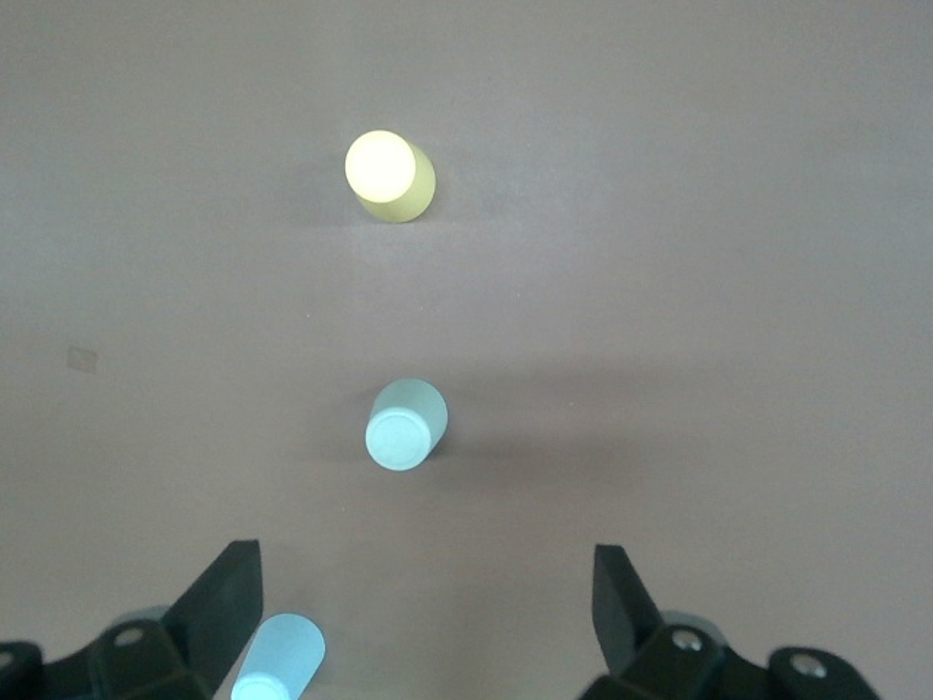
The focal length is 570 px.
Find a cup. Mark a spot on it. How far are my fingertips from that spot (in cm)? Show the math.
Where the fingertips would meet: at (433, 557), depth ≈ 16.4 cm
Cup: at (406, 426), depth ≈ 48.0 cm
Forward = object depth - fingertip depth = 48.0 - 16.4 = 31.6 cm
Right of the fingertips ≈ -4.4 cm
Down from the fingertips ≈ 0.3 cm
Total distance = √(forward² + right² + down²) = √(31.6² + (-4.4)² + 0.3²) = 31.9 cm
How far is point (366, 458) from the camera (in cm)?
57.0
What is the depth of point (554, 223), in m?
0.532
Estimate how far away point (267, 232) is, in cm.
54.2
